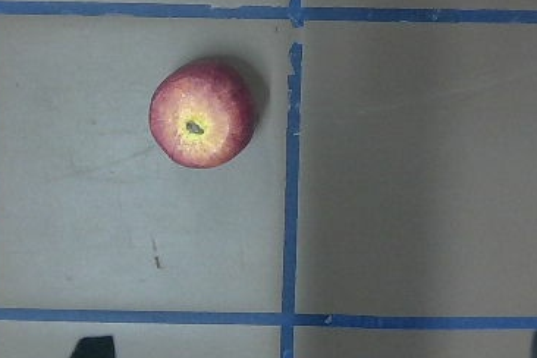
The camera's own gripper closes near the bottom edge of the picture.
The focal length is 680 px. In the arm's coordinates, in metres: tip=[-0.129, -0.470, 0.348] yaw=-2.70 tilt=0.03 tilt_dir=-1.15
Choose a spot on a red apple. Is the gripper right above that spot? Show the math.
Red apple: at (201, 112)
Going straight down, the gripper lands at: (286, 140)
Gap right in the picture ≈ -0.057 m
Gap up in the picture ≈ 0.028 m
Picture right, in the arm's axes = (cos(yaw), sin(yaw)) = (cos(-2.70), sin(-2.70)) = (-0.904, -0.427)
Picture up, in the arm's axes = (-sin(yaw), cos(yaw)) = (0.427, -0.904)
Move = gap right × picture right + gap up × picture up = -0.057 × (-0.904, -0.427) + 0.028 × (0.427, -0.904) = (0.063, -0.001) m
Goal = tip + move = (-0.129, -0.470) + (0.063, -0.001) = (-0.066, -0.471) m
Distance to move = √(0.063² + (-0.001)²) = 0.063 m
Lined up (within 0.02 m)? 0.063 ≥ 0.02, so no
